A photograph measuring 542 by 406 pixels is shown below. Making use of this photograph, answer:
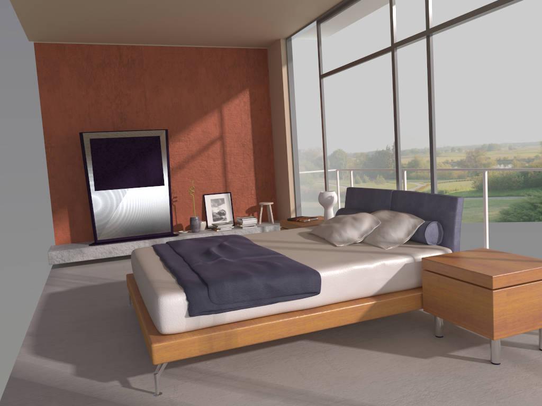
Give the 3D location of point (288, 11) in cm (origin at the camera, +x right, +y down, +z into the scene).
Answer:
(22, -242, 592)

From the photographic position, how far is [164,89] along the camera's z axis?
723 centimetres

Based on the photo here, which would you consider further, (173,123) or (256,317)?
(173,123)

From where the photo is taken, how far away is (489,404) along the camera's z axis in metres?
2.40

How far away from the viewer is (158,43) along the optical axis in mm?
7049

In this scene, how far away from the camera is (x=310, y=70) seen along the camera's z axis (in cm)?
2408

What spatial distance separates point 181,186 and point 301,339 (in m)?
4.50

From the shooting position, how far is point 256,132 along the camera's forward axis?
25.6 feet

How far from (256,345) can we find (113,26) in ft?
15.5

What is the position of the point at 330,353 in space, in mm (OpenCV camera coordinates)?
(398, 1010, 3137)

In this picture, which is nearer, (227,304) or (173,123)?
(227,304)

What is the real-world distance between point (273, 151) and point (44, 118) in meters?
3.52

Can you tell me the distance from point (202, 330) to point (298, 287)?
657 mm

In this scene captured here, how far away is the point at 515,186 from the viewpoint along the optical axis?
21695 millimetres

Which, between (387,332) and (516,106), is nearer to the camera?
(387,332)

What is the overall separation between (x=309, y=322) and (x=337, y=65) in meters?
22.2

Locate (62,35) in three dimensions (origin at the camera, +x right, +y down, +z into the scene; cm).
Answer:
(-282, -227, 633)

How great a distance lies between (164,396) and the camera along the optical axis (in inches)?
106

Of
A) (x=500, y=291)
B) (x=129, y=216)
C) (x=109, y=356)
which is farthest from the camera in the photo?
(x=129, y=216)

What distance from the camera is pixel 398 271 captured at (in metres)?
3.35

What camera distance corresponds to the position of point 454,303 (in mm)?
3028

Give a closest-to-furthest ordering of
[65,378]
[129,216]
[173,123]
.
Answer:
[65,378] → [129,216] → [173,123]

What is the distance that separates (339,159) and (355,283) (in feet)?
69.8
